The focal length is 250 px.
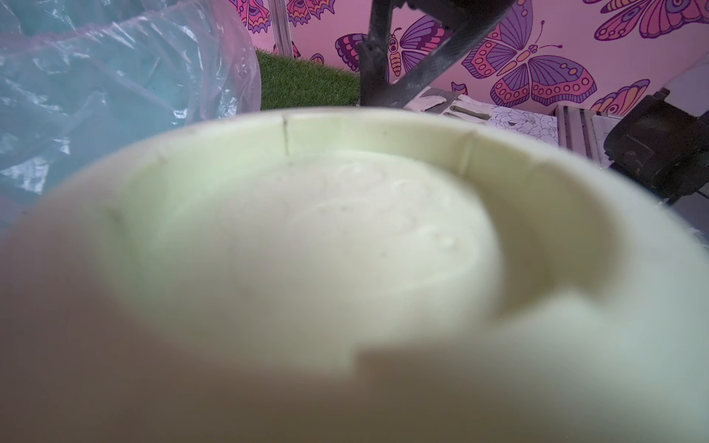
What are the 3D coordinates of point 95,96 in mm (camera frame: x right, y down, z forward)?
(-109, -50, 109)

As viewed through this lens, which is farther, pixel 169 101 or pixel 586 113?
pixel 586 113

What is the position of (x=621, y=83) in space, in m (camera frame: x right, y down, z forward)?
(0.562, -0.250, 0.501)

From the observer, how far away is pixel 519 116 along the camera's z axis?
21.22 inches

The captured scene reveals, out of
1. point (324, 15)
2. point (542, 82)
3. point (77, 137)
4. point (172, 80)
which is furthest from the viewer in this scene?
point (324, 15)

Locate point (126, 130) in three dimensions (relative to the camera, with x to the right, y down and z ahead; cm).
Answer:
(-10.6, -4.0, 12.2)

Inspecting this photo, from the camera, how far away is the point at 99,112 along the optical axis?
4.35 inches

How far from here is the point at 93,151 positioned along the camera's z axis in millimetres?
109

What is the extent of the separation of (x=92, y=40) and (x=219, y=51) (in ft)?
0.19

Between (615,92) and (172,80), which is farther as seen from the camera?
(615,92)

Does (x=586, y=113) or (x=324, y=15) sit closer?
(x=586, y=113)

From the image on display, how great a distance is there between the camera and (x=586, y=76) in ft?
1.68

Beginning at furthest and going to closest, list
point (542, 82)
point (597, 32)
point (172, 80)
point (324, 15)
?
point (324, 15) → point (542, 82) → point (597, 32) → point (172, 80)

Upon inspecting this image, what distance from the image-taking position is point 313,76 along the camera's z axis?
0.60m

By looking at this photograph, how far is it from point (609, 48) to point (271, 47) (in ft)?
2.59

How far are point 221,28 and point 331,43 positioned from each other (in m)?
0.66

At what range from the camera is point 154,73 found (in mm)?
131

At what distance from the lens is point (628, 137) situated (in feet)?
0.96

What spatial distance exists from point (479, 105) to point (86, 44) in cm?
64.8

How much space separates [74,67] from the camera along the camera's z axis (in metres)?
0.10

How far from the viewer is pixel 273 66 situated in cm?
63.2

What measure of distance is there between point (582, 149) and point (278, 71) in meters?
0.67

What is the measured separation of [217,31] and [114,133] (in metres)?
0.08
